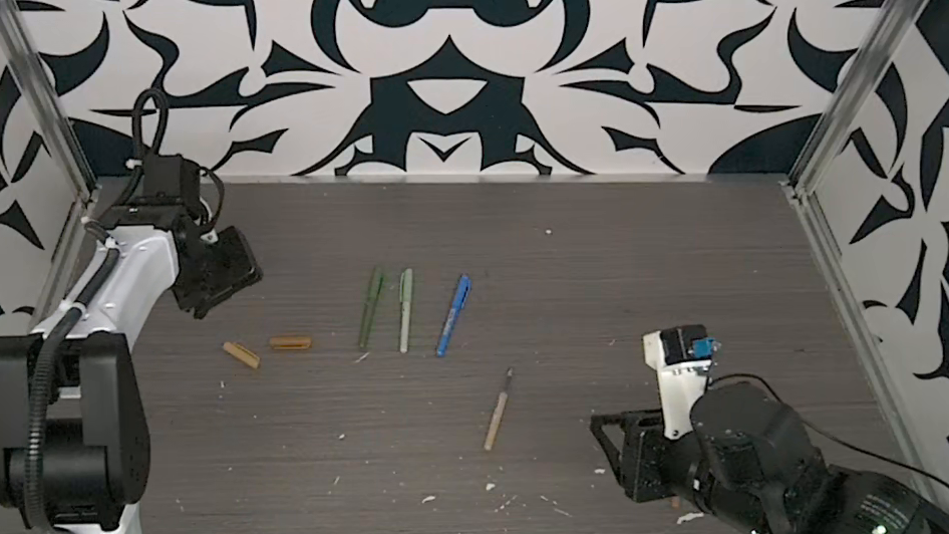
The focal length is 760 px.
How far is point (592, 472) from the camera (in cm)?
92.7
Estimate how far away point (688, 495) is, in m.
0.607
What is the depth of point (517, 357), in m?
1.033
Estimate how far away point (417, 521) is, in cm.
89.6
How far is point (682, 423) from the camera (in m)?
0.642
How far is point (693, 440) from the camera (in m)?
0.622
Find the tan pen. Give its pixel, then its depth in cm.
(501, 403), 97.8 cm
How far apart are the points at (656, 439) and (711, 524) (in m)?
0.333
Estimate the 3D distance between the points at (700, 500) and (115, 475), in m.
0.439
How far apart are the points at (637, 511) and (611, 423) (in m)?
0.267
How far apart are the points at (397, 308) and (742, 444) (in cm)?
61.1
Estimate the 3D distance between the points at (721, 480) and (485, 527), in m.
0.388
